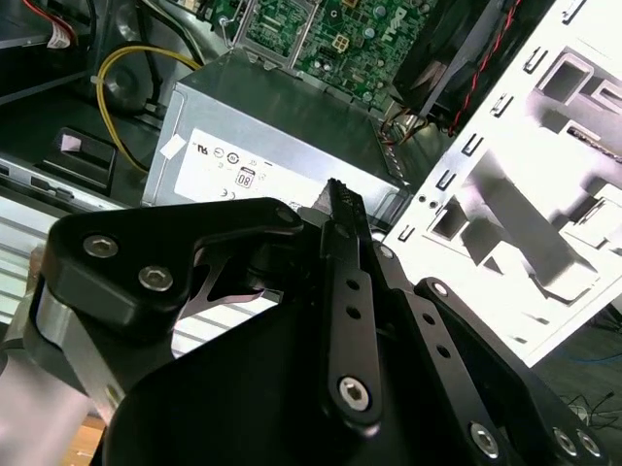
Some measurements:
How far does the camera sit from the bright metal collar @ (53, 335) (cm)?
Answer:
The range from the camera to the bright metal collar @ (53, 335) is 7.9 centimetres.
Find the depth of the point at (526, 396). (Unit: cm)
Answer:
Measured from the camera, the point at (526, 396) is 8.4 centimetres away.
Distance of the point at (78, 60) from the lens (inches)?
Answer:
Measured from the camera, the point at (78, 60) is 12.0 inches away.
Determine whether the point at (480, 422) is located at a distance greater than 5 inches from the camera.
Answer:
no
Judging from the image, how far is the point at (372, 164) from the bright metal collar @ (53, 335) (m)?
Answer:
The Euclidean distance from the point at (372, 164) to the bright metal collar @ (53, 335) measures 0.188 metres.
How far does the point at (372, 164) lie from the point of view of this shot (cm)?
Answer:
The depth of the point at (372, 164) is 23.1 centimetres.
